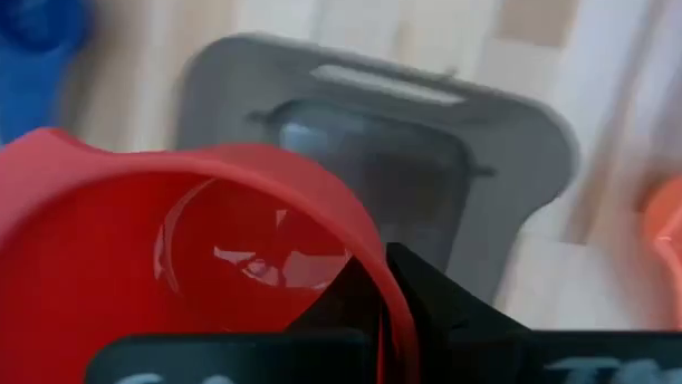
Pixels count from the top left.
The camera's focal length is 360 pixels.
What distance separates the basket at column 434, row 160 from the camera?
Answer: Approx. 20.0 centimetres
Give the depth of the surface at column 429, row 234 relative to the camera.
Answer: Approx. 20.5 centimetres
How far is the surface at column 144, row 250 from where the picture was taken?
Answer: Approx. 11.8 centimetres
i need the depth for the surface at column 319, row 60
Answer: Approx. 19.8 centimetres
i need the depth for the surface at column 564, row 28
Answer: Approx. 18.7 centimetres
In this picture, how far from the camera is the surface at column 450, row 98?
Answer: Approx. 19.5 centimetres
